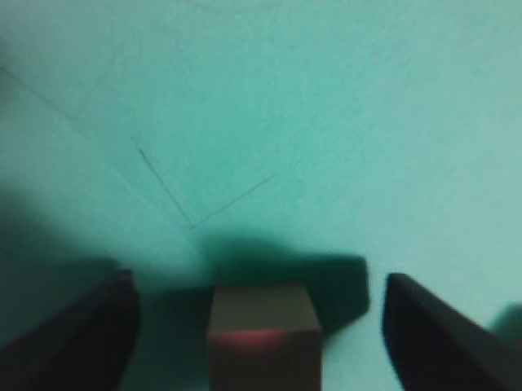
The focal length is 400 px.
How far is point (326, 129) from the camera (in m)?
0.123
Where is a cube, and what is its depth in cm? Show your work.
Location: (263, 336)
Edge pixels: (206, 337), (322, 337)
Size in the image = 322 - 206 = 116 px
Actual size ≈ 3.0 cm
Depth = focal length × actual size / size in the image = 400 × 3.0 / 116 = 10.3 cm
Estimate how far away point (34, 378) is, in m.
0.066
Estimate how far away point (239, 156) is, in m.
0.123
